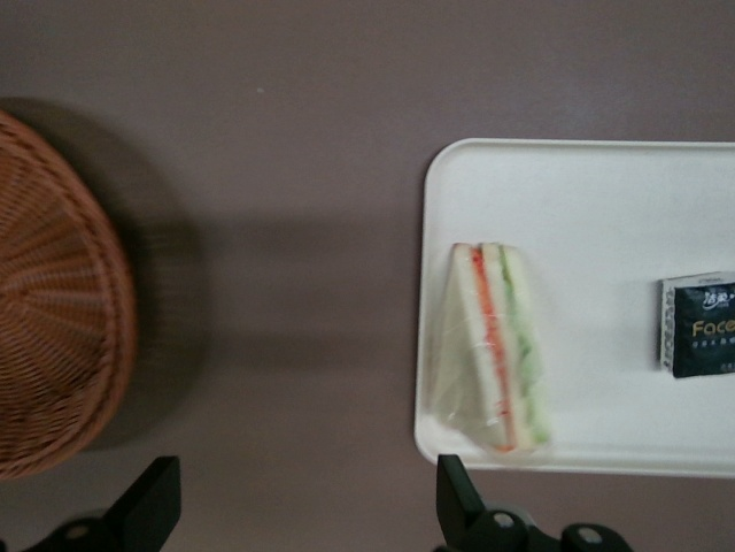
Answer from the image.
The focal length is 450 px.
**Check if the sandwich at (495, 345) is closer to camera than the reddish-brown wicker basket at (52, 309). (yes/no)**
Yes

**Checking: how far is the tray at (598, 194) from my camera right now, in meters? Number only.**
0.333

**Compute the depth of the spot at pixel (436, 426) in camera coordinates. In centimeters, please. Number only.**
37.8

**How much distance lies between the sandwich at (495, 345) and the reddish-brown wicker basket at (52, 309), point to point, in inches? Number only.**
13.7

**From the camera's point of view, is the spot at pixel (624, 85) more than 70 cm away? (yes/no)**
No

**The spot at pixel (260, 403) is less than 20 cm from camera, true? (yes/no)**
No

